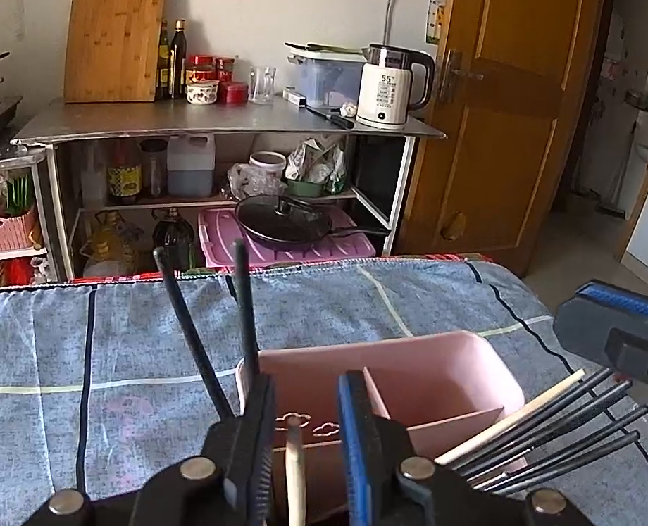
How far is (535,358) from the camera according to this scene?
0.442m

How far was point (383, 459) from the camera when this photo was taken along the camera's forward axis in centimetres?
8.1

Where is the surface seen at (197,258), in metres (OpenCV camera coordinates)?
(-0.440, -0.016, 1.472)

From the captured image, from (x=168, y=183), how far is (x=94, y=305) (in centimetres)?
101.6

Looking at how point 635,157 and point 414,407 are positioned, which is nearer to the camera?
point 414,407

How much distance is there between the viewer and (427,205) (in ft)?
4.979

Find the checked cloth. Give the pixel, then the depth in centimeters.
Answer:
(29, 422), 27.9 centimeters

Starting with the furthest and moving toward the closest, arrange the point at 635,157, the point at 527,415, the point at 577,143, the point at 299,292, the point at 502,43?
1. the point at 635,157
2. the point at 577,143
3. the point at 502,43
4. the point at 299,292
5. the point at 527,415

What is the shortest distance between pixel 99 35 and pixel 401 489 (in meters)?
1.439

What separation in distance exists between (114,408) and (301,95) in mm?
1236

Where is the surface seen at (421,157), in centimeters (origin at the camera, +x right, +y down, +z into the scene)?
(32.9, -35.5, 140.5)

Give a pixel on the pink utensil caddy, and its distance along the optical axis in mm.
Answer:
(424, 388), 254 mm

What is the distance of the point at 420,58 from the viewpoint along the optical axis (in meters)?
1.104

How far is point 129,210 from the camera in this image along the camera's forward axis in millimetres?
1360

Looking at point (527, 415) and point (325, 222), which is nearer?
point (527, 415)

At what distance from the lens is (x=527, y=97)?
1414 millimetres

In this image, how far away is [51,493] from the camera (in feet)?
0.754

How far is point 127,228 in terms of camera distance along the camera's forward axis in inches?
54.04

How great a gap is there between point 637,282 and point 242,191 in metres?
2.451

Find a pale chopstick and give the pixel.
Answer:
(294, 498)
